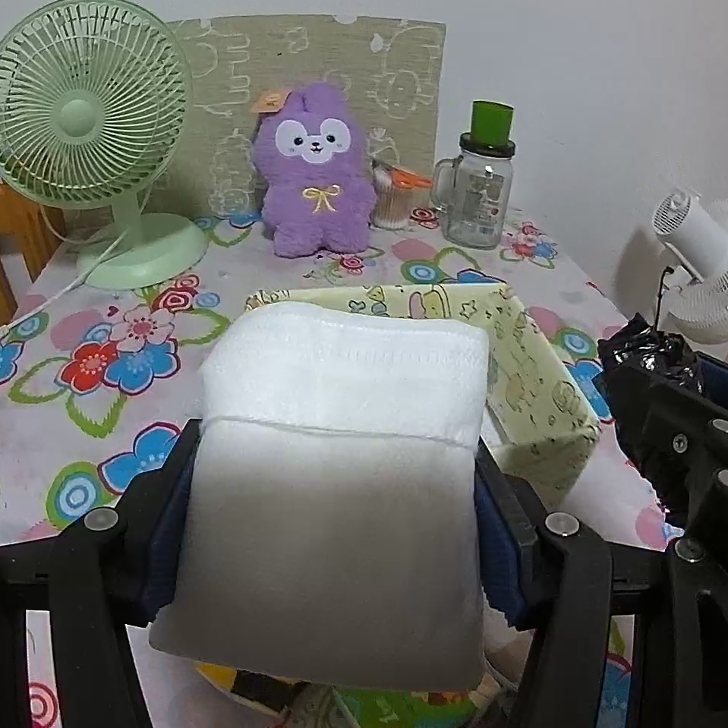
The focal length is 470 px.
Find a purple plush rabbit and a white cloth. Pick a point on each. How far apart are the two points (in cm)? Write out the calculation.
Purple plush rabbit: at (319, 200), depth ≈ 53.0 cm
White cloth: at (328, 560), depth ≈ 7.9 cm
Gap in the image plane ≈ 17.2 cm
Depth gap = 53.0 - 7.9 = 45.1 cm
Straight-line distance = √(gap in the image plane² + depth gap²) = √(17.2² + 45.1²) = 48.3 cm
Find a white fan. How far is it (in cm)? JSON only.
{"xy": [711, 231], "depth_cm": 57.4}
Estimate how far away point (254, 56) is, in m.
0.541
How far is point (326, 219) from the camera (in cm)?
53.7
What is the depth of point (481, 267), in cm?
54.8
